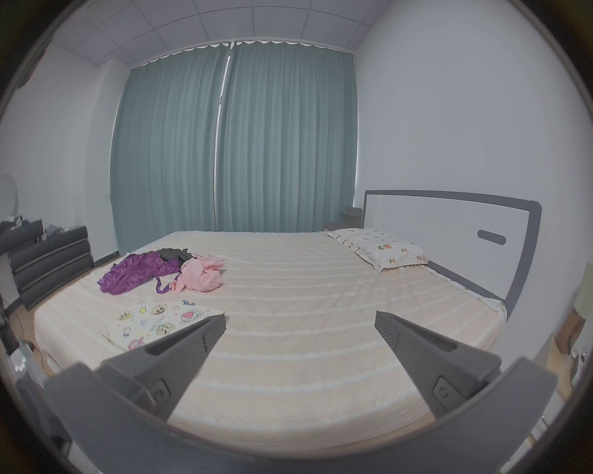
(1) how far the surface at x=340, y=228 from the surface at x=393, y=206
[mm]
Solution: 699 mm
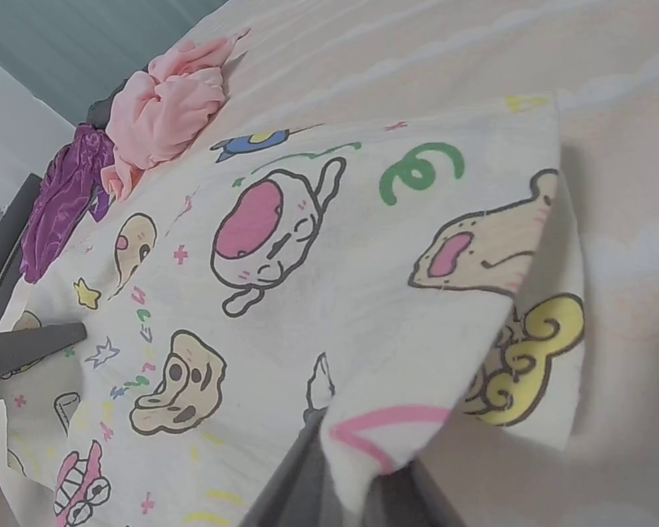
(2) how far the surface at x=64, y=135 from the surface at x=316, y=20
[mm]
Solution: 2481 mm
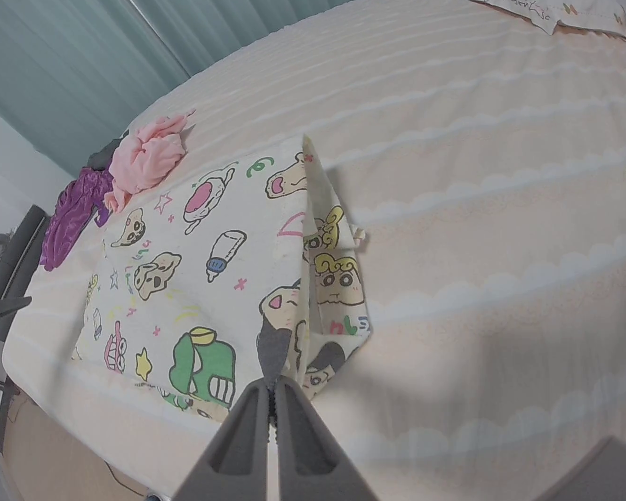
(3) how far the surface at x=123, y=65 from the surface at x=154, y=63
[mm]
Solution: 238 mm
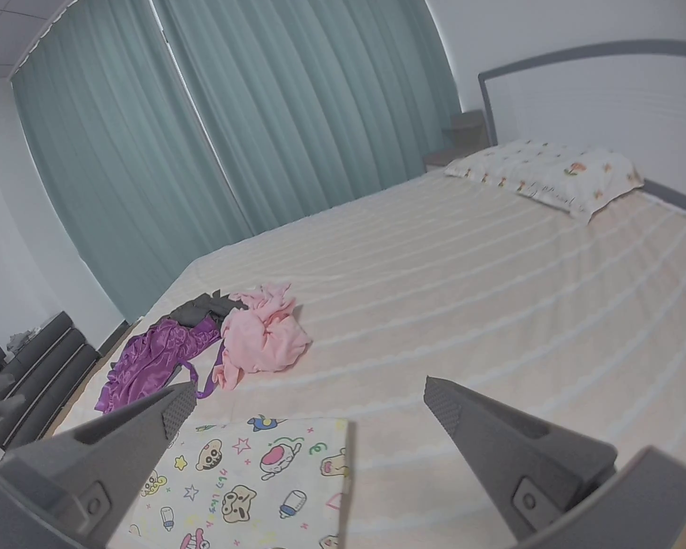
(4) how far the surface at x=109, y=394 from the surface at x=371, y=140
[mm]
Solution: 1748 mm
